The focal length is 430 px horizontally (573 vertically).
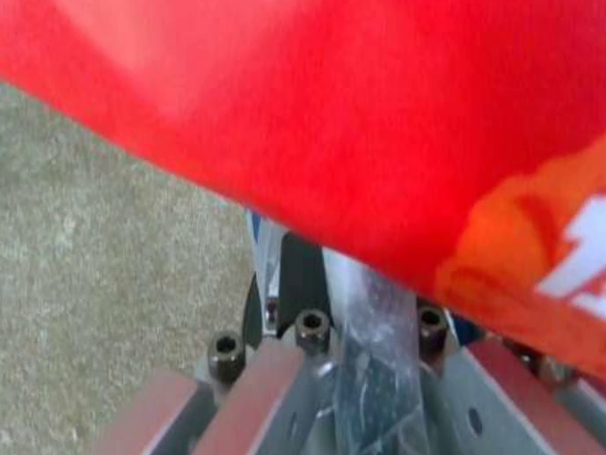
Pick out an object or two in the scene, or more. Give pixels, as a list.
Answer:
- red wrapper (373, 81)

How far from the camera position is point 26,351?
0.401 m

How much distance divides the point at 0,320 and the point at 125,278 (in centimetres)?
11.5

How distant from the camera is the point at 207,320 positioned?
439 mm

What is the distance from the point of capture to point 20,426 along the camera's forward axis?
15.11 inches

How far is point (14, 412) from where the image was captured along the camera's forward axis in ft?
1.266

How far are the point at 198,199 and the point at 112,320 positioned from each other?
5.05 inches

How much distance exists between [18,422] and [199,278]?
0.616 feet

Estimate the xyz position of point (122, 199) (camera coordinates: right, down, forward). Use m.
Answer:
(-0.193, -0.023, 0.457)

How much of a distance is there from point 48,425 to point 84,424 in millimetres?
31

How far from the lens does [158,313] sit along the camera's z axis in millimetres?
433

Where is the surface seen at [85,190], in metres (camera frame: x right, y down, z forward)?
(-0.231, -0.029, 0.452)

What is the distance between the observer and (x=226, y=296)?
17.73 inches

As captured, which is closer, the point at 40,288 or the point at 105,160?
the point at 40,288

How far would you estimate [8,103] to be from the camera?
461 mm

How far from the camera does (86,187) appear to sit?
453 mm

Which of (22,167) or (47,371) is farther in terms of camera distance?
(22,167)
